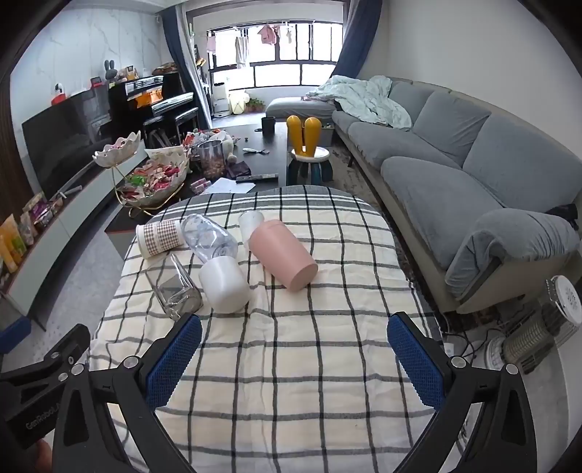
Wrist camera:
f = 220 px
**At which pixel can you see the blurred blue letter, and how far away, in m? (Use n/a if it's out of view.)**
n/a

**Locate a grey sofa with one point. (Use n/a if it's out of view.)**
(455,175)

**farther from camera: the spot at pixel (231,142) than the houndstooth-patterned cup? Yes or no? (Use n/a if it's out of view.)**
yes

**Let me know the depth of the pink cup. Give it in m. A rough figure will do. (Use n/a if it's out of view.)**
0.34 m

